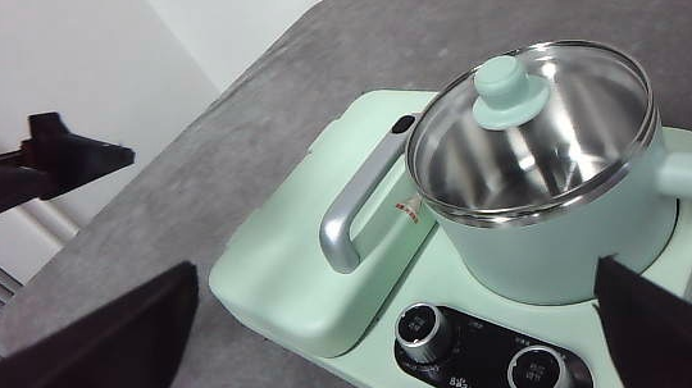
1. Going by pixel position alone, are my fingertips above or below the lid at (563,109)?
below
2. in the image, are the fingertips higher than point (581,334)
yes
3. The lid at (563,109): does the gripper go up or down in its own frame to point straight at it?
down
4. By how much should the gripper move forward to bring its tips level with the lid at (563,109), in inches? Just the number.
8.8
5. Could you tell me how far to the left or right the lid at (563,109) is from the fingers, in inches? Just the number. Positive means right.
3.9
